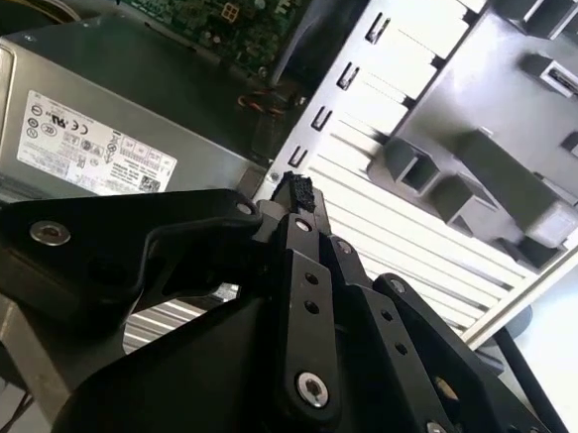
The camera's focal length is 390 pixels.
distance from camera to the spot at pixel x=565, y=233:
24.8 centimetres
the spot at pixel x=504, y=400 range from camera:
8.5 centimetres
the spot at pixel x=108, y=188 distance to camera:
22.0 centimetres
the spot at pixel x=553, y=126 vs the spot at pixel x=57, y=153 farther:
the spot at pixel x=553, y=126
the spot at pixel x=413, y=180 depth from viewpoint:
35.3 centimetres
sensor-to-spot at pixel x=553, y=322 distance:
162.9 centimetres
the spot at pixel x=553, y=126 to the spot at pixel x=108, y=188 dist:
37.1 centimetres
